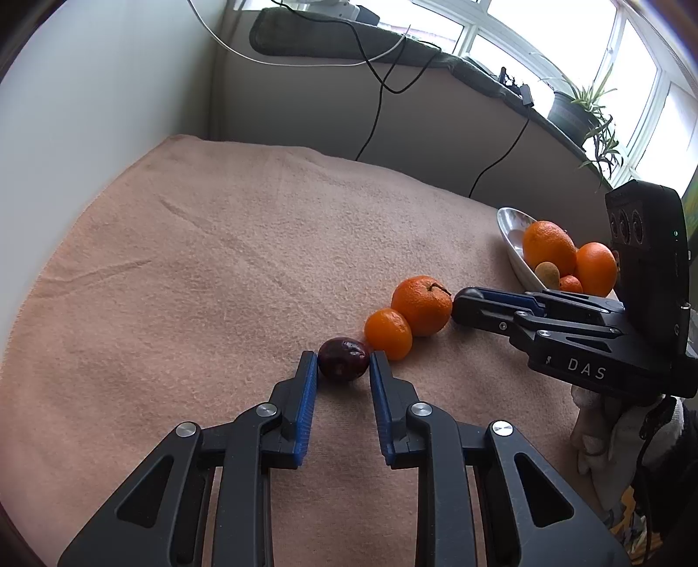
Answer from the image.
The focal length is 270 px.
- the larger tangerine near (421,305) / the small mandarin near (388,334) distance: 2.6 centimeters
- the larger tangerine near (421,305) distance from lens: 14.3 centimeters
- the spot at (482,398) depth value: 13.7 centimeters
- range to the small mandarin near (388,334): 13.5 centimeters
